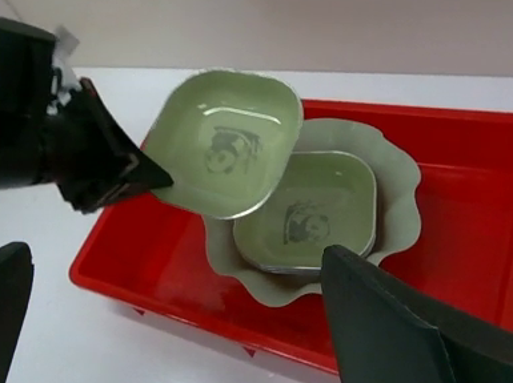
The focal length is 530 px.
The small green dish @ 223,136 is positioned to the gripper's right.
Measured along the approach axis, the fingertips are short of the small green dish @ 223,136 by 29 cm.
